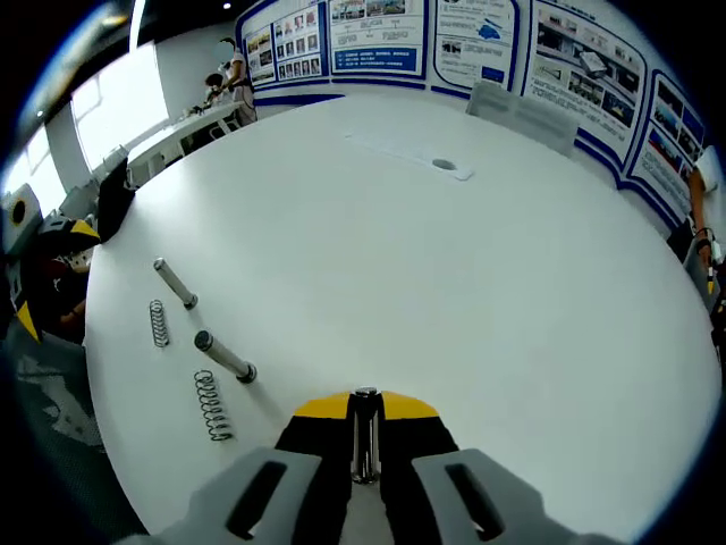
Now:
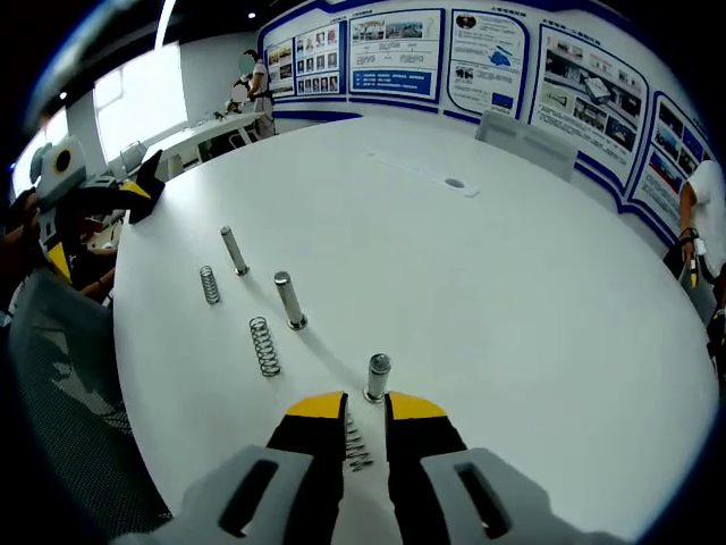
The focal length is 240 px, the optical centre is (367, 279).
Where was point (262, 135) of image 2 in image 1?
[243, 124]
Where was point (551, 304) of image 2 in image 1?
[564, 324]
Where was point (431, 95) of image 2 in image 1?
[417, 71]
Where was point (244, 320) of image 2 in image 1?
[193, 368]
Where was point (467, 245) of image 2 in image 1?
[461, 249]
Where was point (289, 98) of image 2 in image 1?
[271, 84]
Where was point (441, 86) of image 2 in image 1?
[428, 62]
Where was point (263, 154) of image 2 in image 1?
[230, 149]
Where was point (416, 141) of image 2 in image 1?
[400, 118]
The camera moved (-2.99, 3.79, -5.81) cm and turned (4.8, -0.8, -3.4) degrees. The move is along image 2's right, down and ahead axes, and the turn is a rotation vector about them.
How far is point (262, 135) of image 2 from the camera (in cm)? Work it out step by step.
In image 1: (243, 124)
Lens distortion: too large to triangulate
Estimated depth ≈ 200.5 cm
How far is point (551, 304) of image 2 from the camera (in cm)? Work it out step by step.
In image 1: (564, 324)
Lens distortion: too large to triangulate
Estimated depth ≈ 21.9 cm
